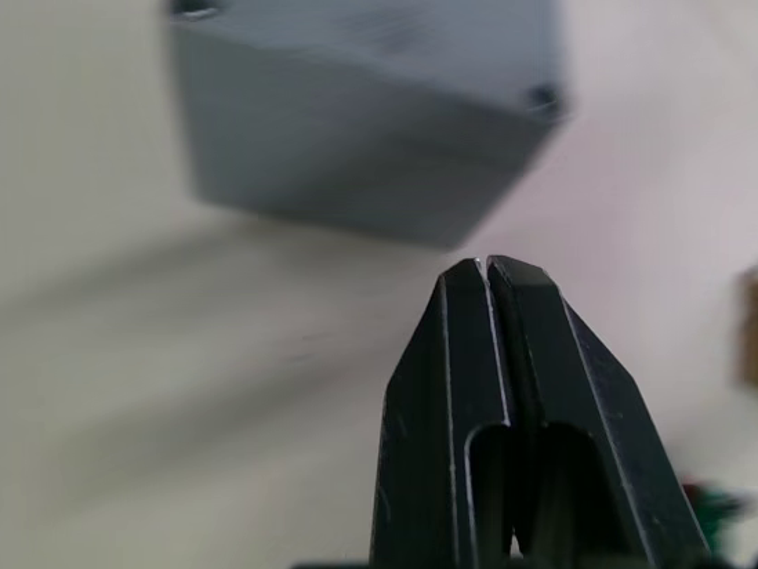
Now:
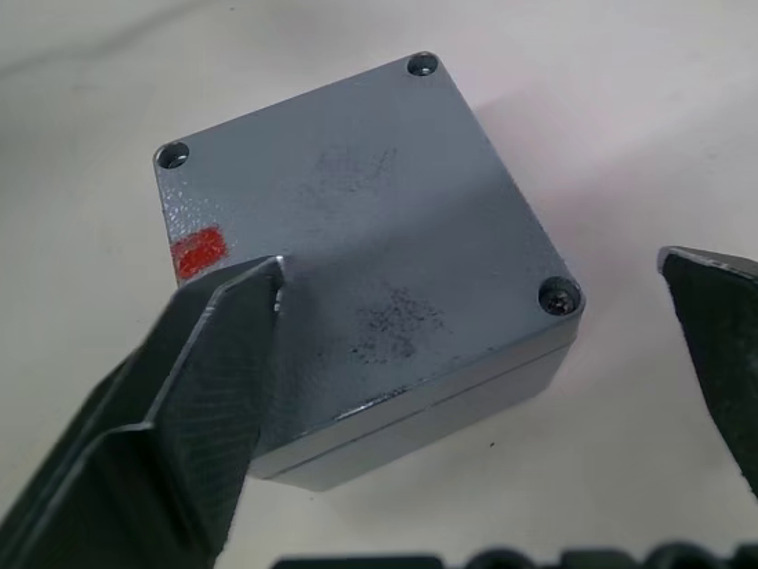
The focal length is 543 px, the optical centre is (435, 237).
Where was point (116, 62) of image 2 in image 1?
out of view
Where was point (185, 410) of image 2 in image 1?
on the gripper
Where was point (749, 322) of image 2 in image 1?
on the gripper
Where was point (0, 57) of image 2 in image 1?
out of view
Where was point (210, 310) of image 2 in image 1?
on the gripper
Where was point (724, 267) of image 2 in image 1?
on the gripper
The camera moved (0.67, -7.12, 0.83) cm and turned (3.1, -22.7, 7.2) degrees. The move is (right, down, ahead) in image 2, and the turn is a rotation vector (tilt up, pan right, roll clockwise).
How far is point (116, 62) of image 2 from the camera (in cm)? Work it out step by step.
Same point in image 1: out of view, so can't triangulate
Estimated depth ~ 21.6 cm
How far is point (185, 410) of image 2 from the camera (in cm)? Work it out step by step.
Same point in image 1: it moves with the camera, so can't triangulate
Estimated depth ~ 6.2 cm
